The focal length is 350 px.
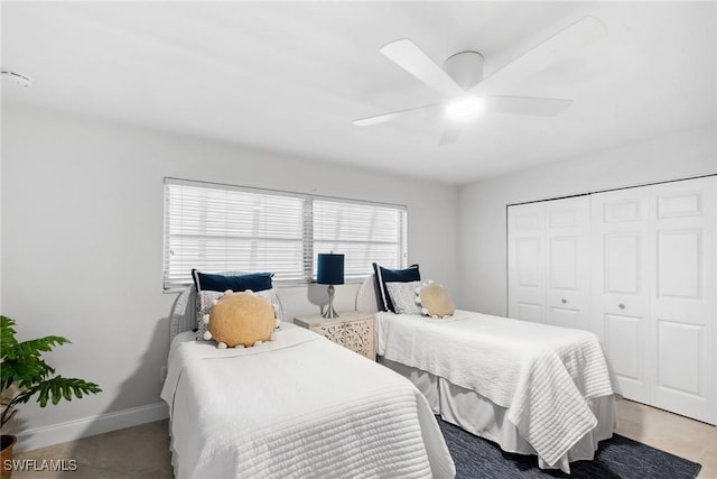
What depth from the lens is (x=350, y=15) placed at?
1.48 m

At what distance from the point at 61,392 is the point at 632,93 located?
155 inches

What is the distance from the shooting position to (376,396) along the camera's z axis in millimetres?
1496

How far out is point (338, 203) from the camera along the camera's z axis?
150 inches

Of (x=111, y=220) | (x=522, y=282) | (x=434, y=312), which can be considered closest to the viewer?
(x=111, y=220)

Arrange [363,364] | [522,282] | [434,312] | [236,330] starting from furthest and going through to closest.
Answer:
[522,282]
[434,312]
[236,330]
[363,364]

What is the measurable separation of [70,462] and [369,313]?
2.57 m

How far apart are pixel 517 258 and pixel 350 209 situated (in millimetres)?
2065

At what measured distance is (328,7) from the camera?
1.43m

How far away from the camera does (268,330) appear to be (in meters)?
2.30

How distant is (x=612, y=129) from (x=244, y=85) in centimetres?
282

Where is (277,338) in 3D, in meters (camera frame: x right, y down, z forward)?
(-0.56, 0.67, 2.37)

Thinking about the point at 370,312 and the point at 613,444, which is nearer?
the point at 613,444

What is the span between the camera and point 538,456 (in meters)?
2.09

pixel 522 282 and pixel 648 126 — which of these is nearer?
pixel 648 126

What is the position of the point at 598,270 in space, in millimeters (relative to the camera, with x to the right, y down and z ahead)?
(2335, 305, 3367)

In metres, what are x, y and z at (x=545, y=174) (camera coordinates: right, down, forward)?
(2.05, -0.72, 3.81)

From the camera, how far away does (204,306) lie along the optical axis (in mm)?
2451

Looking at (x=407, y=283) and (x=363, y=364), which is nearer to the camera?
(x=363, y=364)

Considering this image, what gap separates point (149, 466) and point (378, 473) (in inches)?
63.7

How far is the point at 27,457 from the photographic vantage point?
2229mm

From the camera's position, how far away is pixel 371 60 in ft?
5.90

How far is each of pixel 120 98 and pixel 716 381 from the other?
4749 millimetres
